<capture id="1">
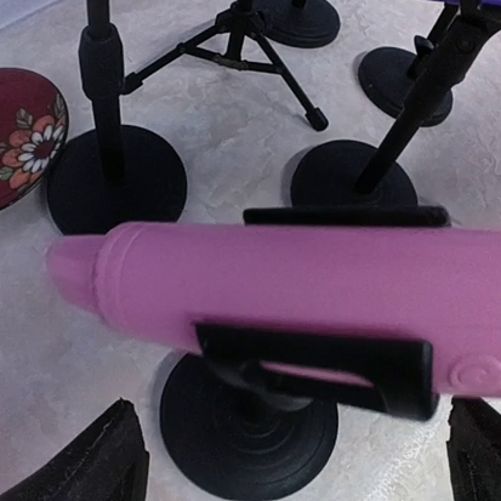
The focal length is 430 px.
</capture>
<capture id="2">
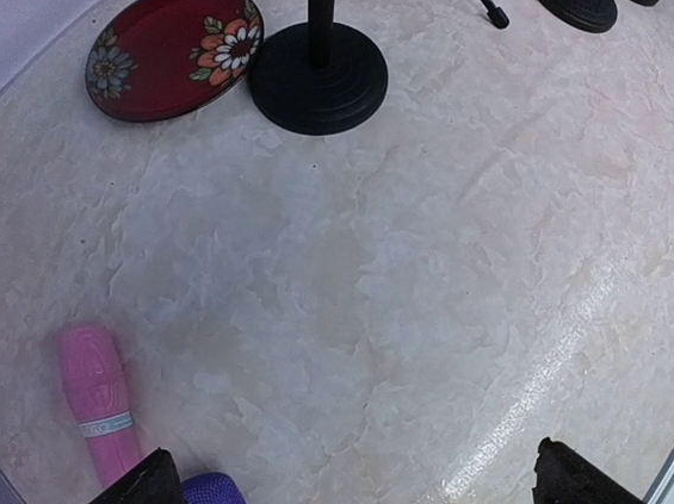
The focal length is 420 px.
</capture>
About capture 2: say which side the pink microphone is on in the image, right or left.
left
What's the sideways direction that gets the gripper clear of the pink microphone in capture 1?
left
